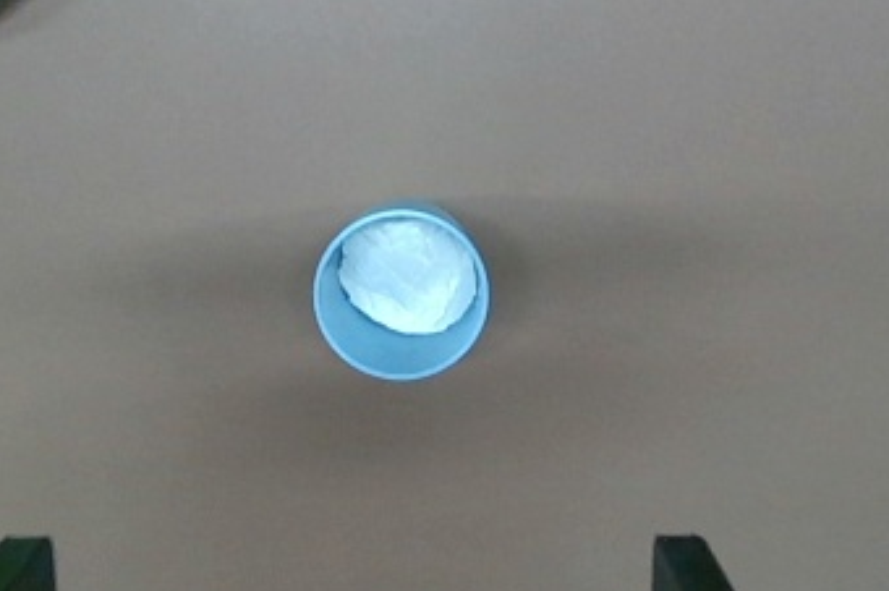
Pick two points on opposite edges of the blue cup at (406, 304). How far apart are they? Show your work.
Physical size ~ 8.9 cm
Edge pixels: (362, 215), (439, 370)
Size in pixels = sqrt((439 - 362)**2 + (370 - 215)**2) = 173 px
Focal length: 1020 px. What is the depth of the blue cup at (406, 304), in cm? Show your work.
Distance = focal length * physical size / size in pixels = 1020 * 8.9 / 173 = 52.5 cm
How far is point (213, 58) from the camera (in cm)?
54.3
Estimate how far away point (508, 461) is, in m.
0.57
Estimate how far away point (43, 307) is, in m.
0.56
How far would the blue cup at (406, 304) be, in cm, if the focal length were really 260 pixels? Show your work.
Distance = focal length * physical size / size in pixels = 260 * 8.9 / 173 = 13.4 cm
